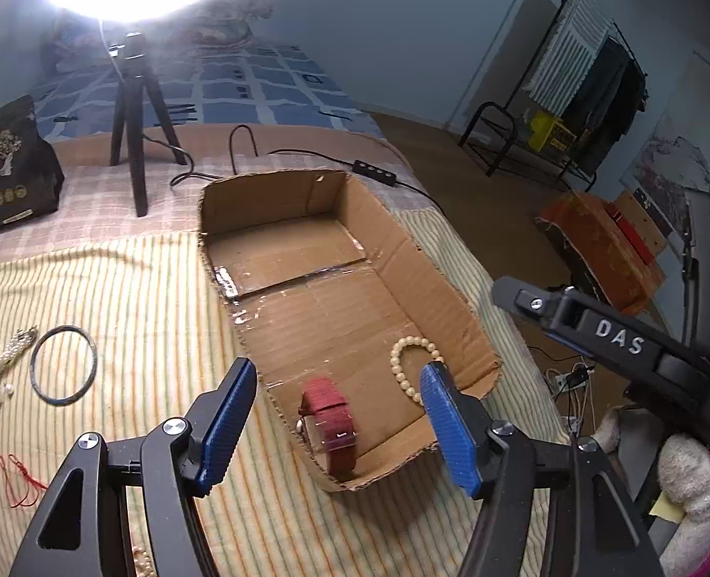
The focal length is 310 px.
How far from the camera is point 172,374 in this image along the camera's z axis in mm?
201

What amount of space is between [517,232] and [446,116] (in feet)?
3.464

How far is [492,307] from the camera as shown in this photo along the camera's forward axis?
1.206 ft

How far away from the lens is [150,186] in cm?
30.9

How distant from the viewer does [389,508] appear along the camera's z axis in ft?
0.639

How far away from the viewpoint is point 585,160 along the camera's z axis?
181.7cm

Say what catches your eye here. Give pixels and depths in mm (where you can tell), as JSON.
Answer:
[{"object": "red strap", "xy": [333, 428], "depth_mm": 163}, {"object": "cardboard box", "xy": [376, 249], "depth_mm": 325}, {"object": "green pendant", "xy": [4, 465]}, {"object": "dark bangle", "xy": [64, 363]}]

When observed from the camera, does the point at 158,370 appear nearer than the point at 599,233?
Yes

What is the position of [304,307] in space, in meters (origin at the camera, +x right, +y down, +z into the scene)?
(-0.044, 0.017, 0.275)

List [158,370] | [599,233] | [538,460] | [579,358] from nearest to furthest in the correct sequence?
[538,460] → [158,370] → [579,358] → [599,233]

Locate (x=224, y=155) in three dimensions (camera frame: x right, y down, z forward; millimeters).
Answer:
(-181, -186, 384)

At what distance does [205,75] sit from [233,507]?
903 mm

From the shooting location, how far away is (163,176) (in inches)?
12.81

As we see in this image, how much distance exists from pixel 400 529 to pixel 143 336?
253 mm

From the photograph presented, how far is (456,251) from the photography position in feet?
1.325

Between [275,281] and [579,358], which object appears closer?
[275,281]

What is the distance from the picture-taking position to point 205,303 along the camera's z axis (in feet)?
0.808

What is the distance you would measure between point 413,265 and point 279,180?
0.154m
